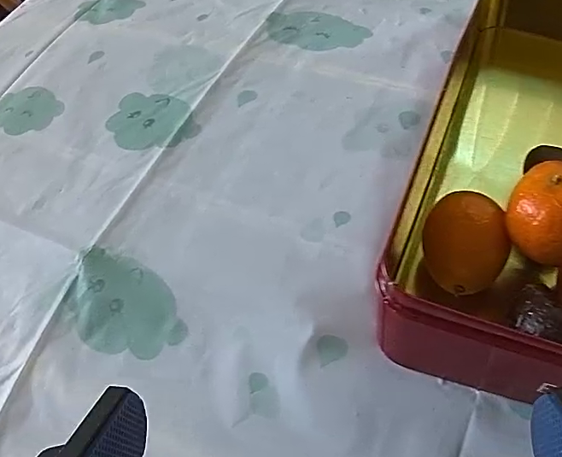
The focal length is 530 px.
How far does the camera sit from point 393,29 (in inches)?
12.34

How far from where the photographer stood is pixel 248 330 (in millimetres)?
207

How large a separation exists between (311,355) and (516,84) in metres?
0.191

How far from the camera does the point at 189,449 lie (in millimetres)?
181

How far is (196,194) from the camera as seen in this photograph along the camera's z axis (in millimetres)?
254

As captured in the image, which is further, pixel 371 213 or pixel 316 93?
pixel 316 93

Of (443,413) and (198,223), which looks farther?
(198,223)

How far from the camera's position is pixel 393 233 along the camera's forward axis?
0.538 feet

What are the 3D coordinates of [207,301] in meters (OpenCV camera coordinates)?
(-0.031, 0.030, 0.218)

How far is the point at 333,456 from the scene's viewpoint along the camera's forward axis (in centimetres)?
17.3

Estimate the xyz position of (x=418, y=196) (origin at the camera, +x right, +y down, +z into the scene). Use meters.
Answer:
(0.049, -0.012, 0.185)

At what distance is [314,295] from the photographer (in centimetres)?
21.2

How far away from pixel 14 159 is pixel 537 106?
30.8cm

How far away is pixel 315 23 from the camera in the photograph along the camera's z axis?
1.077ft

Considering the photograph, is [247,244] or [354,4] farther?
[354,4]

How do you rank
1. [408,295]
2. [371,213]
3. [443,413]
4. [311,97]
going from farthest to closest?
1. [311,97]
2. [371,213]
3. [443,413]
4. [408,295]

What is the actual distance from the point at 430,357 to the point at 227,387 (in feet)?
0.252

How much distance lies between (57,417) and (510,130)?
9.95 inches

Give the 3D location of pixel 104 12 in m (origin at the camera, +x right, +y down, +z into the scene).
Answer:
(-0.146, -0.174, 0.386)

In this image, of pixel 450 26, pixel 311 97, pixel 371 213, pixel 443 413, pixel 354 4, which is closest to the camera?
pixel 443 413

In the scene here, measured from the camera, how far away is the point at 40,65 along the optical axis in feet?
1.168

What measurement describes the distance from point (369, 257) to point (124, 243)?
114mm
